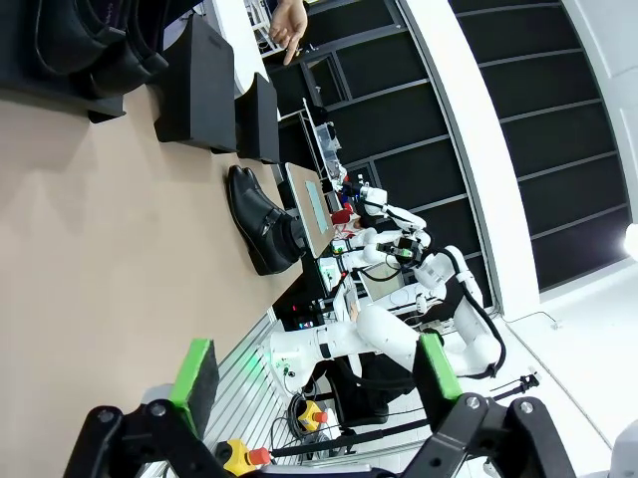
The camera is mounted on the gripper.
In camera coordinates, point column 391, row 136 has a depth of 15.0 feet.
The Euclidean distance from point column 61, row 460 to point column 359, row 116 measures 15.9 feet.
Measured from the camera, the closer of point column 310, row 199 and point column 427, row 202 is point column 310, row 199.
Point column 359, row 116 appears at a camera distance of 15.1 feet.
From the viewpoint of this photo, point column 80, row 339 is 1.0 feet away.
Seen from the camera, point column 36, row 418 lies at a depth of 0.7 feet.
